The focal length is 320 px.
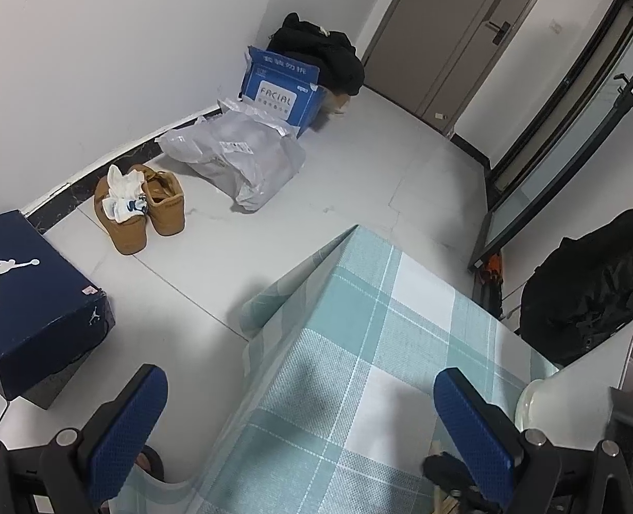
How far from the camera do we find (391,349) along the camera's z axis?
25.1 centimetres

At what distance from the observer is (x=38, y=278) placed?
0.387 meters

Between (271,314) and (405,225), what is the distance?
2.746 ft

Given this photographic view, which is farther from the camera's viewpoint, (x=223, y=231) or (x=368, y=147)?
(x=368, y=147)

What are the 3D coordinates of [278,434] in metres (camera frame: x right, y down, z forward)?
(-0.023, 0.111, 0.176)

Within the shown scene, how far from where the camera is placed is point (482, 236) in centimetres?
130.9

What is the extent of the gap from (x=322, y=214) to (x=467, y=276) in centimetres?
61.7

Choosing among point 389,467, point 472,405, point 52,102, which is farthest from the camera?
point 52,102

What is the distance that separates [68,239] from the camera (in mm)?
606

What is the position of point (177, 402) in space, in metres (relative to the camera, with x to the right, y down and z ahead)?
(-0.262, 0.273, 0.514)

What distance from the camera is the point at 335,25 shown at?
1.516m

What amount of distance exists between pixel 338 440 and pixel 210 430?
434 millimetres

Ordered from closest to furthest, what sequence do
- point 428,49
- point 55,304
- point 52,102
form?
point 55,304
point 52,102
point 428,49

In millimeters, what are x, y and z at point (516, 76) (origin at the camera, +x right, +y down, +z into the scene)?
(1424, -1307, 1652)

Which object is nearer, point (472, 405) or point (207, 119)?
point (472, 405)

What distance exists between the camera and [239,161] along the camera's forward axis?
778 mm

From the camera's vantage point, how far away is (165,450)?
17.67 inches

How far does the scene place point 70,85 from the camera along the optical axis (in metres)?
0.454

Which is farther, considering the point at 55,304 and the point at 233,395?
the point at 233,395

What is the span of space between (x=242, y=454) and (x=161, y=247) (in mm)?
655

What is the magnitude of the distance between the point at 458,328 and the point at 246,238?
63.6 cm

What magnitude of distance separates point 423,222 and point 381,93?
153.7 centimetres

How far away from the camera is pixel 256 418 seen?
0.178 meters
